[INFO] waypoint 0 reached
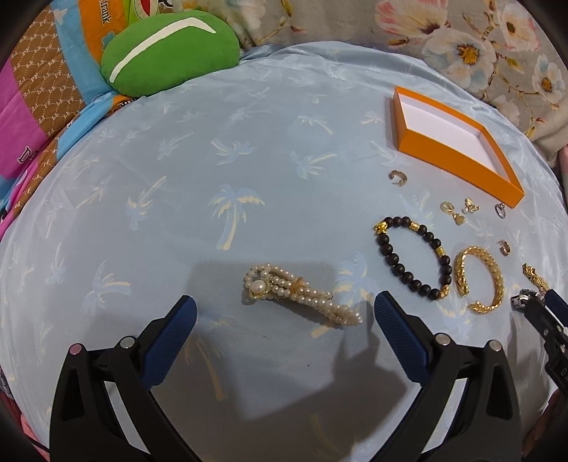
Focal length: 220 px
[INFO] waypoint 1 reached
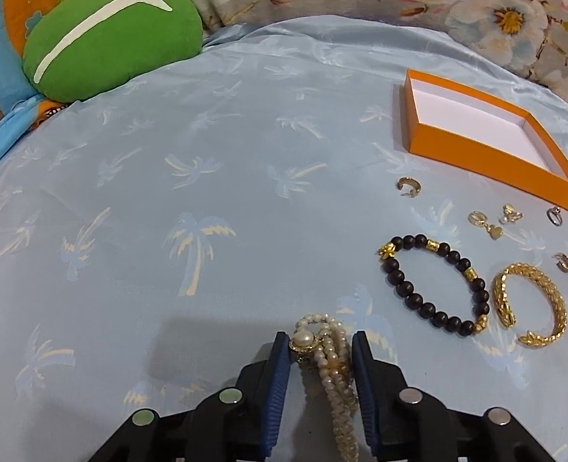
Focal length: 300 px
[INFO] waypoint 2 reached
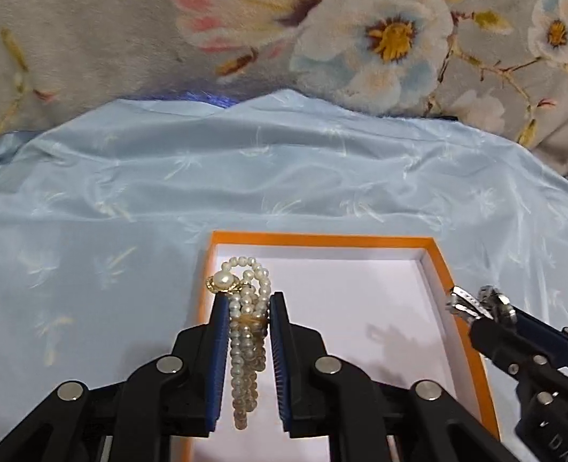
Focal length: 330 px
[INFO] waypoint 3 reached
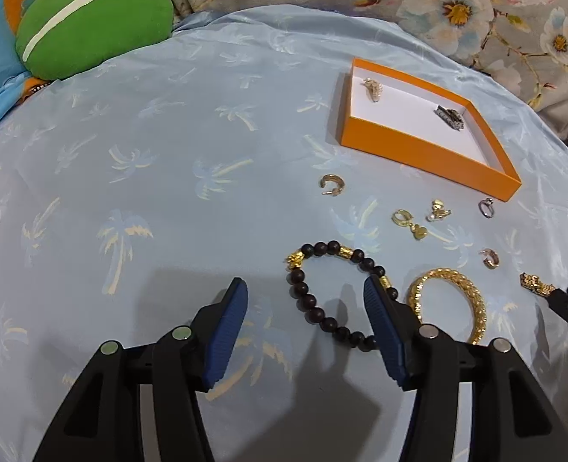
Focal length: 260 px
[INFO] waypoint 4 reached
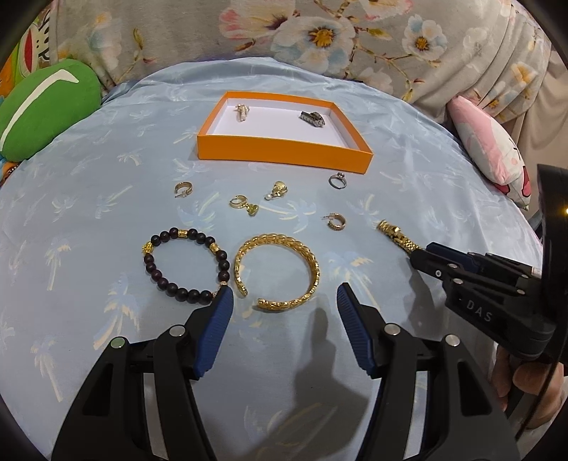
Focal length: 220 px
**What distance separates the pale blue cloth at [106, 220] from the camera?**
15.3 cm

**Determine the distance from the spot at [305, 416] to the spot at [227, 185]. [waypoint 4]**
20.0 cm

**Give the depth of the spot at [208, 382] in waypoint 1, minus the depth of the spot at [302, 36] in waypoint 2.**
-22.7 cm

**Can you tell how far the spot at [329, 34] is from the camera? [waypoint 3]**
38.2 cm

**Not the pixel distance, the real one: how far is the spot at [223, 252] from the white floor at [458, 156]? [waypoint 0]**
26.1 cm

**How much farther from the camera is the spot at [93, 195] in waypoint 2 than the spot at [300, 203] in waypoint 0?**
15.2 cm

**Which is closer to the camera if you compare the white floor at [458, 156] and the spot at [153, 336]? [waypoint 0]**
the spot at [153, 336]

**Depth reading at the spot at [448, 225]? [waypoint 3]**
18.2 cm

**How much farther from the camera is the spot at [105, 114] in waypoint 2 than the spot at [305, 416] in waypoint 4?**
24.8 cm

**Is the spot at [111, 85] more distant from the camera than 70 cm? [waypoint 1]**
no

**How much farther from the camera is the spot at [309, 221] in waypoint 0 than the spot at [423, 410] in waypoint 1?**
9.4 cm

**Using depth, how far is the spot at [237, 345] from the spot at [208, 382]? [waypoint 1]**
2.2 cm

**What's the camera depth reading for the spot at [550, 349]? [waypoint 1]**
11.1 cm

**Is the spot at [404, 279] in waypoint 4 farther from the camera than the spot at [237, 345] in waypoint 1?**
yes

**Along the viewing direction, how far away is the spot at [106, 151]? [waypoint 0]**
22.2 cm

